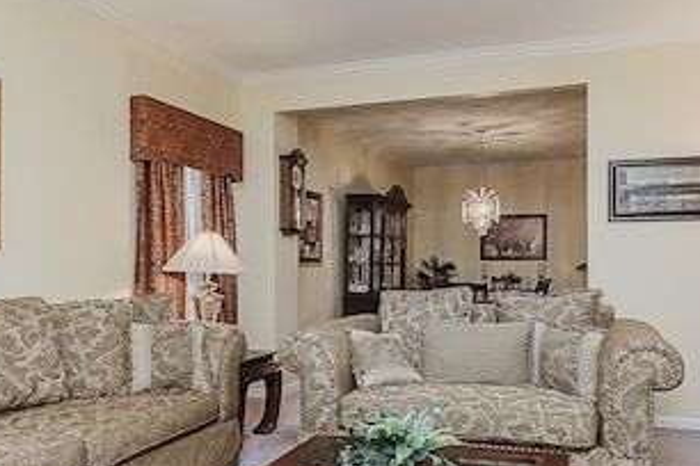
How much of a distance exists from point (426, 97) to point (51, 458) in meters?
3.65

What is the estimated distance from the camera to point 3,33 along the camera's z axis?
342 centimetres

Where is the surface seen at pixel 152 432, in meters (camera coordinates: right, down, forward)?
(-0.81, 0.83, 2.80)

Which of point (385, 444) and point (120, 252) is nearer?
point (385, 444)

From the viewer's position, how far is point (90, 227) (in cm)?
395

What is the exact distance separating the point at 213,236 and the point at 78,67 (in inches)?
49.2

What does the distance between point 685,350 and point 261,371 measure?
2.75 metres

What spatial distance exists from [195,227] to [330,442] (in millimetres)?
2781

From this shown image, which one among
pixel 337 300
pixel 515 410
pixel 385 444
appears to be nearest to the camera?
pixel 385 444

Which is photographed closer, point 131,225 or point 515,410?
point 515,410

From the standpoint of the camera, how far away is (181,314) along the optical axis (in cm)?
476

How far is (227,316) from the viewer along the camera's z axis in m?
5.05

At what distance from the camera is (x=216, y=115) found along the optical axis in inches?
203

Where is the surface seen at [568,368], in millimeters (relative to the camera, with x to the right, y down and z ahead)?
(1043, 651, 3185)

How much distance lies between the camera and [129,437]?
105 inches

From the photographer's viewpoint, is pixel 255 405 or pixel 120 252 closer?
pixel 120 252

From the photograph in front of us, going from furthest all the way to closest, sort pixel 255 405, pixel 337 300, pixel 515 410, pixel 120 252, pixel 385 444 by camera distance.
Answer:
pixel 337 300, pixel 255 405, pixel 120 252, pixel 515 410, pixel 385 444

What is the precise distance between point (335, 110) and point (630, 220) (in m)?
2.51

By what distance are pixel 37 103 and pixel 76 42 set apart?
47cm

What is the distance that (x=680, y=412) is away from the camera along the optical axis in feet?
14.4

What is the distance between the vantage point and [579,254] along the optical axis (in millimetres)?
8363

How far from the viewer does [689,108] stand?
4408 mm

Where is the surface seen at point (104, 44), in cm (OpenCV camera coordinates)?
(-144, -110, 407)
